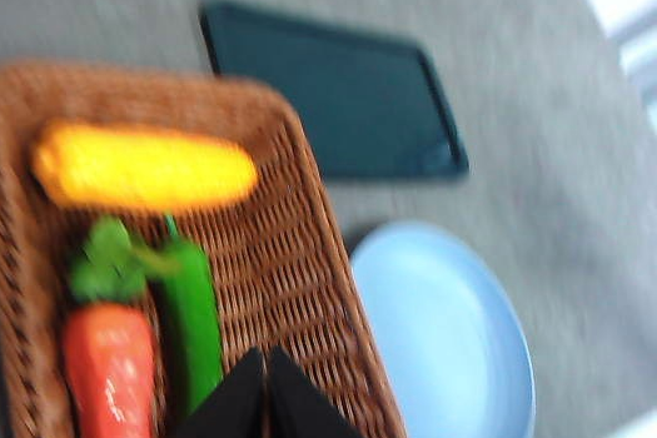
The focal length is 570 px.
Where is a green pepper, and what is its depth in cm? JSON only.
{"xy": [188, 293], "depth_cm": 30.7}
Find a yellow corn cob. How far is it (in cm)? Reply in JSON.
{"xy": [140, 168], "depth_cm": 30.2}
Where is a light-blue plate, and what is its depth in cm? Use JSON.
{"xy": [441, 315], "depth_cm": 47.8}
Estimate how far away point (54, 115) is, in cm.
30.7
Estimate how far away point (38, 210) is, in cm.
31.1
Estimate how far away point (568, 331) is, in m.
0.574
